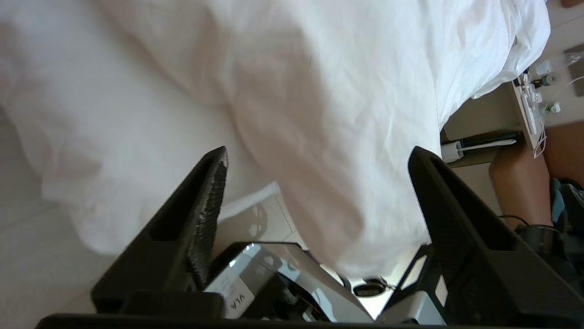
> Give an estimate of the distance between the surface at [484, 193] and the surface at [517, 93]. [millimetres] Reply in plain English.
Between the surface at [484, 193] and the surface at [517, 93], the distance is 484 mm.
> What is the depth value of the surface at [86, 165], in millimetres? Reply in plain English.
The photo places the surface at [86, 165] at a depth of 222 mm.
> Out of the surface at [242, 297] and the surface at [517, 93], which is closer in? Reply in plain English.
Of the surface at [517, 93] and the surface at [242, 297], the one nearer the lens is the surface at [242, 297].
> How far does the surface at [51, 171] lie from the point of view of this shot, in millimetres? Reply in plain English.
The range from the camera to the surface at [51, 171] is 235 mm.
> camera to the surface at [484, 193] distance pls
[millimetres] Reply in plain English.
The camera is separated from the surface at [484, 193] by 1452 mm.
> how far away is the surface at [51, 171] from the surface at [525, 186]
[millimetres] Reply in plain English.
The estimated distance from the surface at [51, 171] to the surface at [525, 186] is 1608 mm.
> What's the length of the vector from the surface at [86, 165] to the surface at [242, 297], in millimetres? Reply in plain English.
The surface at [86, 165] and the surface at [242, 297] are 462 mm apart.
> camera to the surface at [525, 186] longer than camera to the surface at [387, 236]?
yes
